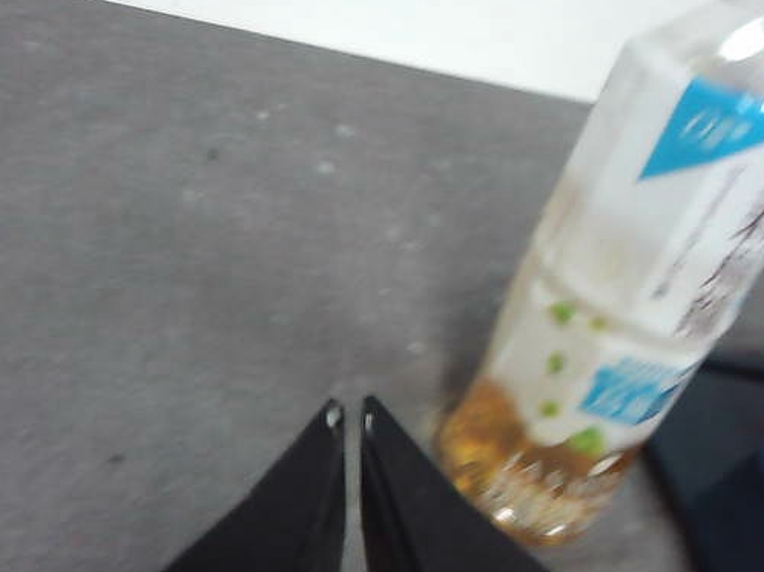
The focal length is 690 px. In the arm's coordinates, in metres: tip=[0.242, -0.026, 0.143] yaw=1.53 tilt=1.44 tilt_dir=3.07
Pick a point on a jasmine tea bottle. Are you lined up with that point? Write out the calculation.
Jasmine tea bottle: at (648, 253)
Where the gripper would land if lowered vertically: below the image
Offset right in the image ≈ 0.078 m
Offset up in the image ≈ 0.073 m
Image right, in the arm's axes = (cos(yaw), sin(yaw)) = (cos(1.53), sin(1.53)) = (0.041, 0.999)
Image up, in the arm's axes = (-sin(yaw), cos(yaw)) = (-0.999, 0.041)
Move = offset right × image right + offset up × image up = 0.078 × (0.041, 0.999) + 0.073 × (-0.999, 0.041) = (-0.070, 0.081) m
Target = tip + move = (0.242, -0.026) + (-0.070, 0.081) = (0.172, 0.055) m
Distance to move = √((-0.070)² + 0.081²) = 0.107 m
Lined up (within 0.02 m)? 0.107 ≥ 0.02, so no
